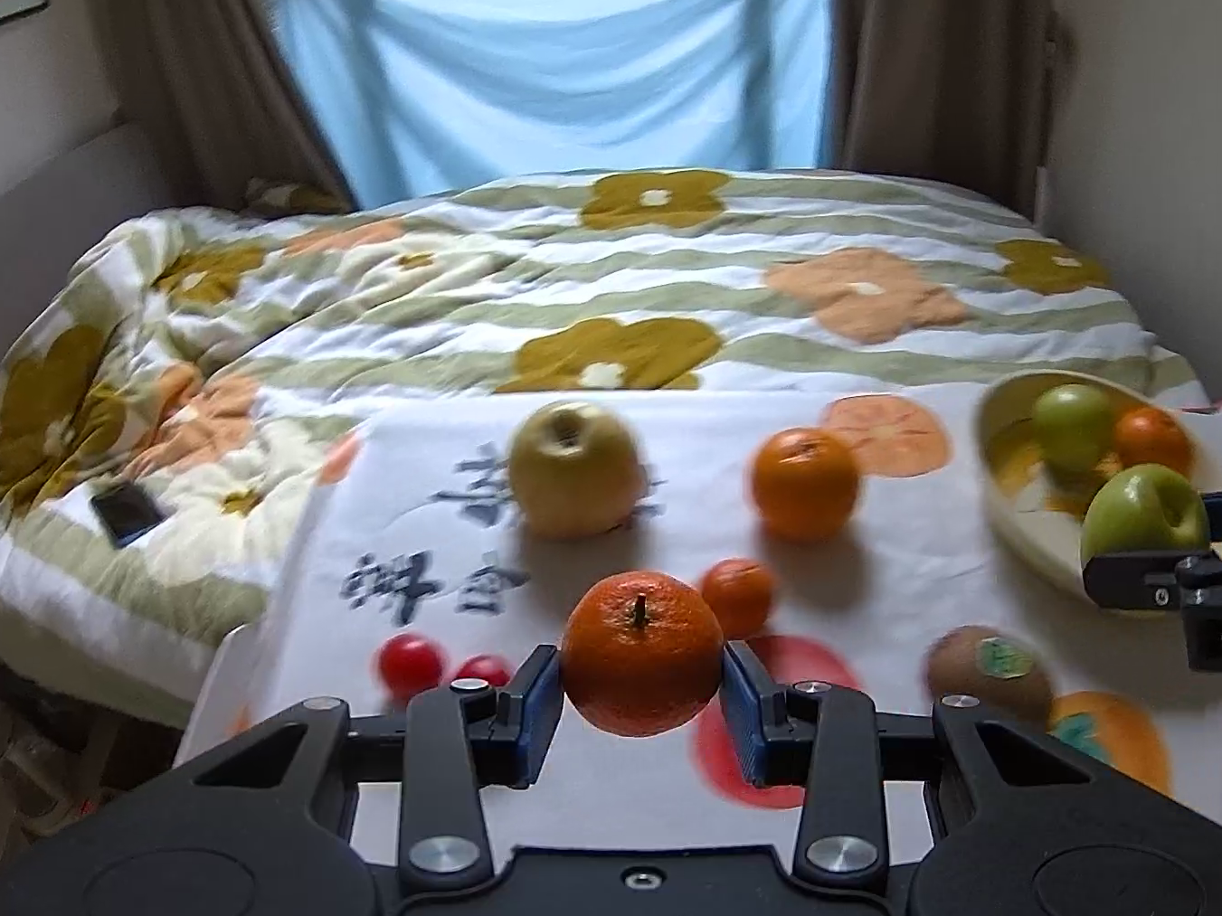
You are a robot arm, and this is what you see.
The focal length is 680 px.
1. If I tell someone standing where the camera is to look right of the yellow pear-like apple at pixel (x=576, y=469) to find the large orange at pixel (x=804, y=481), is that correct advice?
yes
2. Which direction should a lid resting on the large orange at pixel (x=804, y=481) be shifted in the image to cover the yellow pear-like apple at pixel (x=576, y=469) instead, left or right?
left
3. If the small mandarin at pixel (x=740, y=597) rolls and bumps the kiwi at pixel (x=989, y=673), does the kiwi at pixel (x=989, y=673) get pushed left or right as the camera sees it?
right
